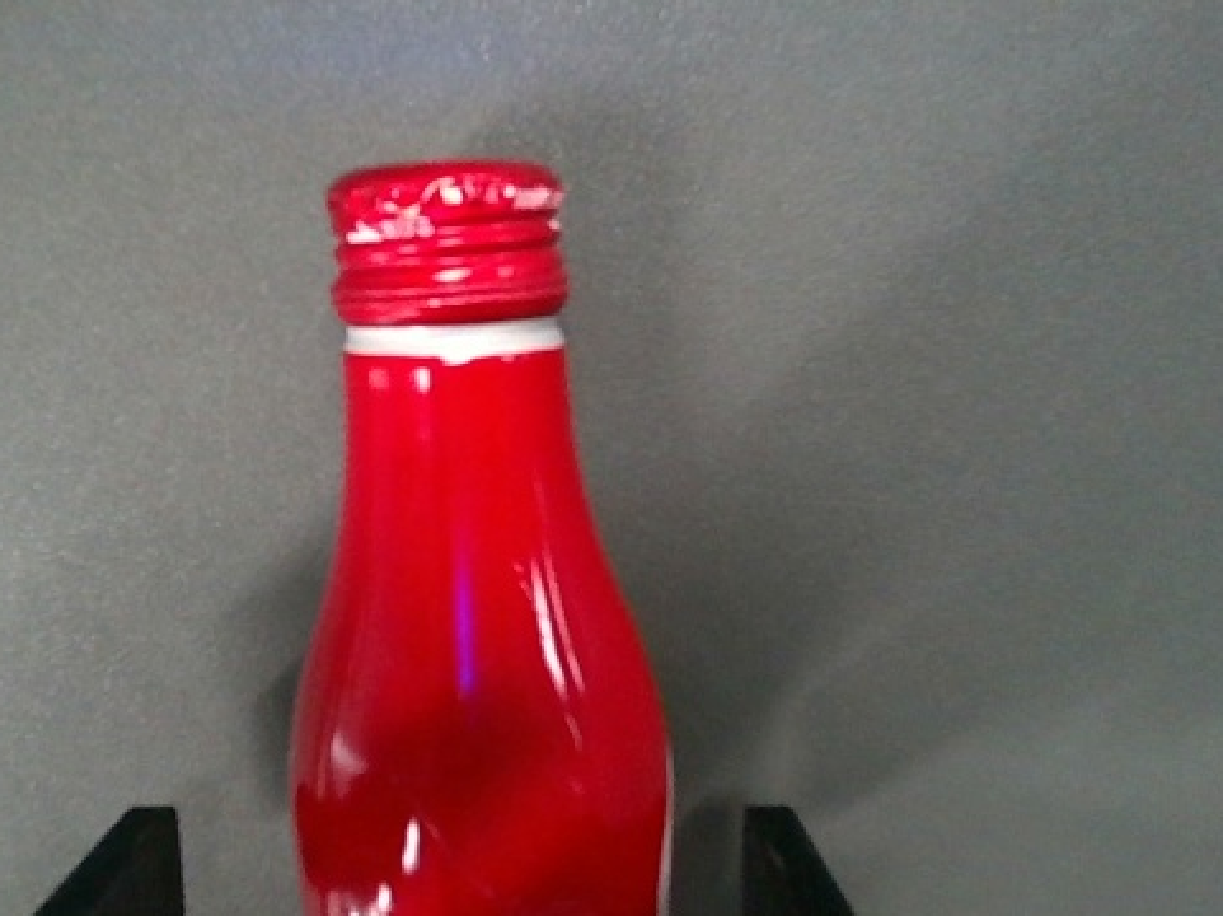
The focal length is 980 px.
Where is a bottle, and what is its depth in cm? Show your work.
Pixel: (481, 756)
Edges: (316, 629), (634, 629)
Size in pixels = 634 - 316 = 318 px
Real size ≈ 4.1 cm
Distance = focal length * real size / size in pixels = 980 * 4.1 / 318 = 12.6 cm
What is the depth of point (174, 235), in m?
0.138
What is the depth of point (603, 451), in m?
0.147
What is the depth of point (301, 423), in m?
0.144
